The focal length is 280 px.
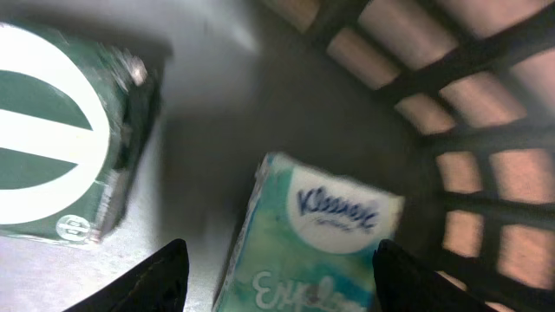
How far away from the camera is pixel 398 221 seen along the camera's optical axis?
131 mm

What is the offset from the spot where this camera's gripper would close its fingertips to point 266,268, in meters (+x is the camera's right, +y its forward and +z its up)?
(-0.003, -0.003, -0.003)

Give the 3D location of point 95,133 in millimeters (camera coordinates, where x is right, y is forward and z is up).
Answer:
(-55, 84, 7)

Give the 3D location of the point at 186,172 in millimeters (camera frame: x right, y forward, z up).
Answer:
(-37, 113, -6)

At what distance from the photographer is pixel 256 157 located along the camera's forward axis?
11.8 cm

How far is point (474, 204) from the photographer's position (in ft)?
0.381

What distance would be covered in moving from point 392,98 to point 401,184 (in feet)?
0.136

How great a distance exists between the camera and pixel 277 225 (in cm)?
9.3

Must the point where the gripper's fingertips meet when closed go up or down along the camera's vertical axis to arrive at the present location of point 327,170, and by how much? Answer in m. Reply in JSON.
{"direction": "up", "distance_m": 0.028}

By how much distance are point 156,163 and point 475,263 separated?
0.132 meters

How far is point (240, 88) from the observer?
11.5 cm

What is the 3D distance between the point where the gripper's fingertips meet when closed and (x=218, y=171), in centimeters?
4.2

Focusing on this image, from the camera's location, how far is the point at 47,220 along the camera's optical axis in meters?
0.083

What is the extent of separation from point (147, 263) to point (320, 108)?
0.282 feet

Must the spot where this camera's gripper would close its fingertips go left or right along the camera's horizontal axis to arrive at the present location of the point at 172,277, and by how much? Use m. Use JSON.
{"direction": "left", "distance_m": 0.030}

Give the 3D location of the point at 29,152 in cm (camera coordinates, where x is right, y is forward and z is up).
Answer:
(-7.2, 8.0, 0.1)

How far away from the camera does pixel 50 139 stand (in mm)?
81

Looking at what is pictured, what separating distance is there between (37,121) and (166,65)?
0.151 feet

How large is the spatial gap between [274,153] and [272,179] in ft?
0.093

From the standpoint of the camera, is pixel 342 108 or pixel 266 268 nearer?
pixel 266 268

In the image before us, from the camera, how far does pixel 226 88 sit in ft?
0.374

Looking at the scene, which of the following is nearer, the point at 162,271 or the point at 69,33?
the point at 162,271

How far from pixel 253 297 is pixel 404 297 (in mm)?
47

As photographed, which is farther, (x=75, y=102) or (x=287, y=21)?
(x=287, y=21)

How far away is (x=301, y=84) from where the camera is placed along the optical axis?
4.68 inches
